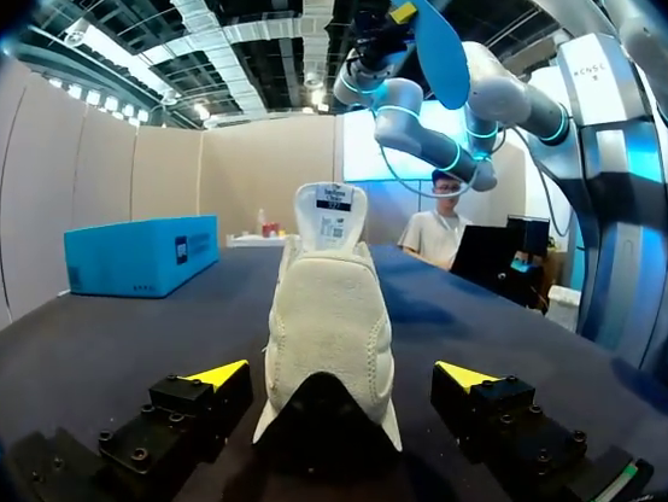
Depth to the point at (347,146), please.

It's about 206.9 cm away.

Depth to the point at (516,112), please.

It's about 36.1 cm away.

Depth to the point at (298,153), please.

It's about 234.5 cm away.

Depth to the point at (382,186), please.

It's about 212.7 cm away.

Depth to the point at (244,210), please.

It's about 245.1 cm away.

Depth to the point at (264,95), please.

It's about 530.0 cm away.

